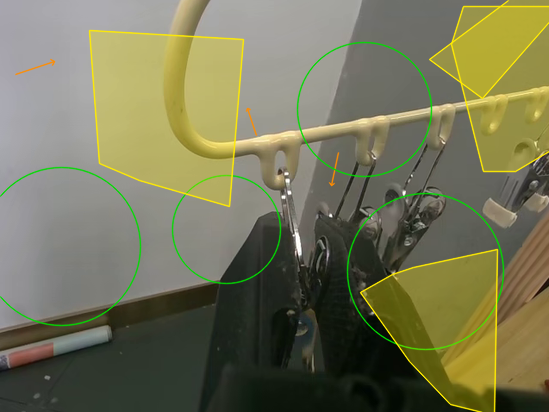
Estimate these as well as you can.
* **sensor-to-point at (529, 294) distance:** 470 mm
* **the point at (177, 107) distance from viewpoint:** 88 mm
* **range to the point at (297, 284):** 67 mm
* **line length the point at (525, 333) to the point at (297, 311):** 437 mm
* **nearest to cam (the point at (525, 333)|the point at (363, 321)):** the point at (363, 321)
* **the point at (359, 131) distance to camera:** 139 mm
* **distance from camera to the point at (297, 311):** 64 mm
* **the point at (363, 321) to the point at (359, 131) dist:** 94 mm
